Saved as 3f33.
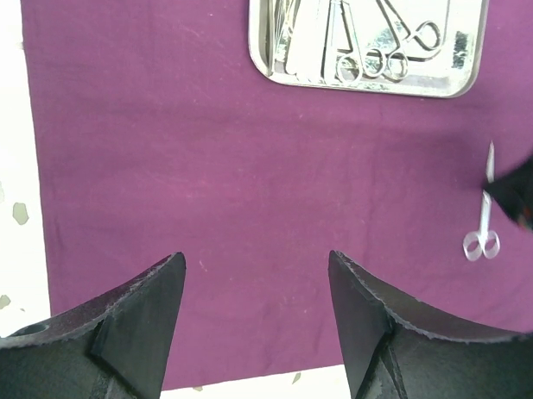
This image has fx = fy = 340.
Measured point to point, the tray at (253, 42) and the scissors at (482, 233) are 34.2 cm apart.
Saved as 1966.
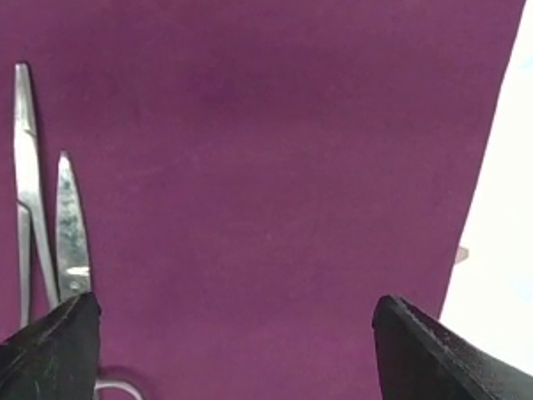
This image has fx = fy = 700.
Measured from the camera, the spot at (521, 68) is 21.8 cm away.
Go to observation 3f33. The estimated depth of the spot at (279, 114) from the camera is 31.5 cm.
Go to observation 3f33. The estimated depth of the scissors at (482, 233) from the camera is 39.7 cm.
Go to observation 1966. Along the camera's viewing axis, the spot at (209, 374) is 25.3 cm out.
